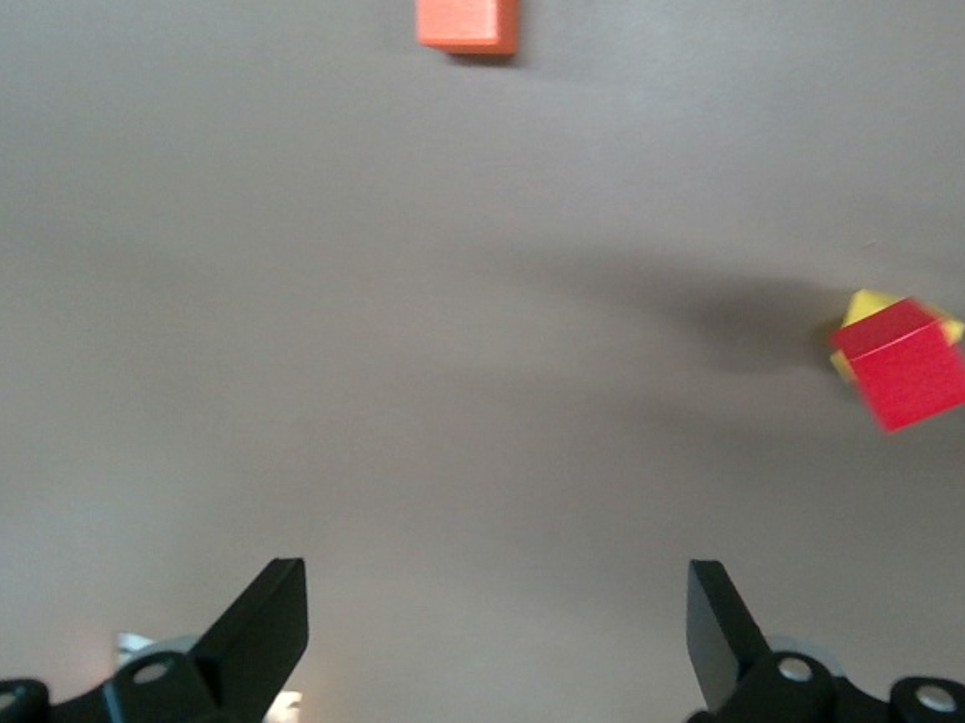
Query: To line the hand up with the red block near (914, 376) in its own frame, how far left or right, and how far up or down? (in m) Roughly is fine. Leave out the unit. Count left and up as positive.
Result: -0.20, 0.02
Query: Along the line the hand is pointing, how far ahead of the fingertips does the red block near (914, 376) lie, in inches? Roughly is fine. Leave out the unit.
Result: 7
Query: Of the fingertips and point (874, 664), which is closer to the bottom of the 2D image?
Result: point (874, 664)
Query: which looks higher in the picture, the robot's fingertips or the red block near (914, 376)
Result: the red block near (914, 376)
